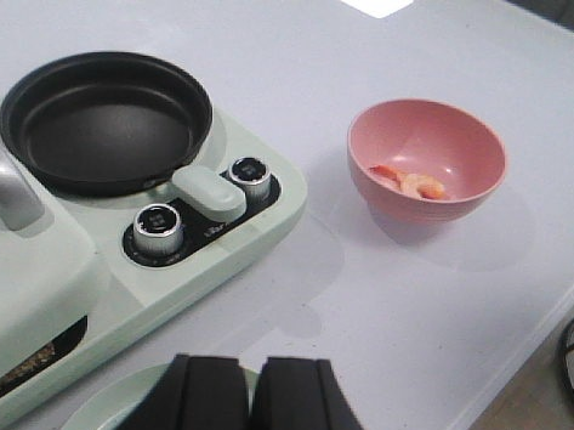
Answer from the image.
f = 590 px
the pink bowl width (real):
13.6 cm.
